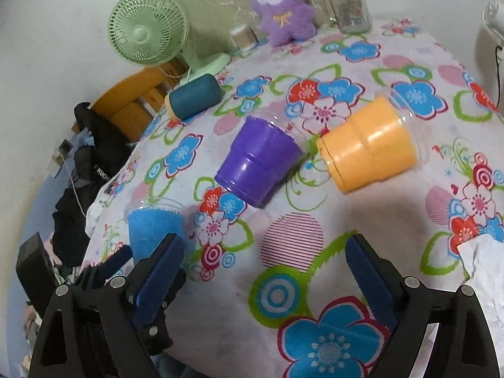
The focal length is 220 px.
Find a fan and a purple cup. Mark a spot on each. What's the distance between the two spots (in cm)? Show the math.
Fan: at (147, 22), depth ~ 35.1 cm
Purple cup: at (262, 154), depth ~ 19.3 cm
Gap in the image plane ~ 41.5 cm
Depth gap = 35.1 - 19.3 = 15.8 cm
Straight-line distance = sqrt(gap in the image plane**2 + depth gap**2) = sqrt(41.5**2 + 15.8**2) = 44.4 cm
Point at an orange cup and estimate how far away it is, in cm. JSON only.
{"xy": [376, 145], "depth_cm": 14.8}
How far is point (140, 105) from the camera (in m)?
0.821
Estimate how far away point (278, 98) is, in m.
0.334
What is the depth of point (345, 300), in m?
0.141
